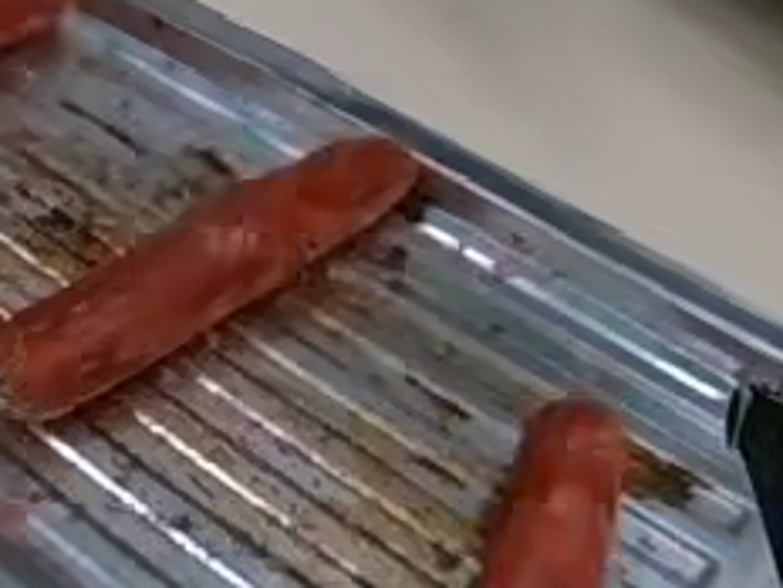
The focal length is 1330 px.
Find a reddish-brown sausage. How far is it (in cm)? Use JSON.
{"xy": [261, 231], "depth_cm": 21.9}
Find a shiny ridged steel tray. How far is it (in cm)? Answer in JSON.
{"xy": [194, 586], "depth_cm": 19.0}
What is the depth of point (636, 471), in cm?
21.1
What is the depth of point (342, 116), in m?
0.261
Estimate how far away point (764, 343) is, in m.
0.228
